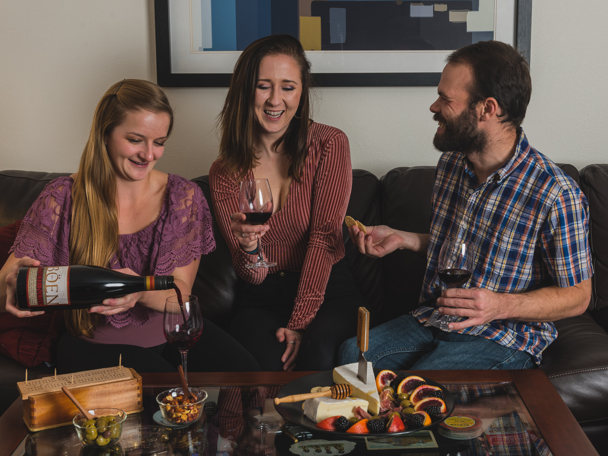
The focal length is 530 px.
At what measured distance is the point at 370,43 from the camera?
239 cm

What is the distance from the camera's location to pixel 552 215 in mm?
1494

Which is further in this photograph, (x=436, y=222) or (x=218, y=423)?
(x=436, y=222)

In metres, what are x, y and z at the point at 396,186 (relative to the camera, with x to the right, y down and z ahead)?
(0.40, -0.18, 2.28)

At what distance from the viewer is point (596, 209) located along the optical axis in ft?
7.01

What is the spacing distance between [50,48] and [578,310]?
244 cm

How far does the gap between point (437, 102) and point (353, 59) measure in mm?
790

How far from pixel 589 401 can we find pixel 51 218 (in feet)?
5.68

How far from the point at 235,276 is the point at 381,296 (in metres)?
0.62

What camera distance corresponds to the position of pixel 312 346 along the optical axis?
5.64 ft

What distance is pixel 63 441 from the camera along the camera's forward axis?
107 cm

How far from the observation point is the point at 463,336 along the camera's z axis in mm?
1624

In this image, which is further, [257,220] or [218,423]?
[257,220]

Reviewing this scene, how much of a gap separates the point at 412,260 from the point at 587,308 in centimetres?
74

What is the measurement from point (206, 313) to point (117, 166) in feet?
2.47

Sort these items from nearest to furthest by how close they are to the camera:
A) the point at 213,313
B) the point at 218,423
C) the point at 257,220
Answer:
the point at 218,423
the point at 257,220
the point at 213,313

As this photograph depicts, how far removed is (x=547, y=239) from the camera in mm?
1521

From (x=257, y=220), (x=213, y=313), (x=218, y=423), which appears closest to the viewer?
(x=218, y=423)

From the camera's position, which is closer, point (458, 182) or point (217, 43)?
point (458, 182)

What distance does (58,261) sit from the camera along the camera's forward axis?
1631mm

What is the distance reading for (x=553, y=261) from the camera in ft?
4.98

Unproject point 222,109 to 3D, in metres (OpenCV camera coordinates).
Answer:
(-0.33, -0.48, 2.12)

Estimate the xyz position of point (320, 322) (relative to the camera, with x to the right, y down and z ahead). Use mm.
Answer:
(58, 325, 1810)
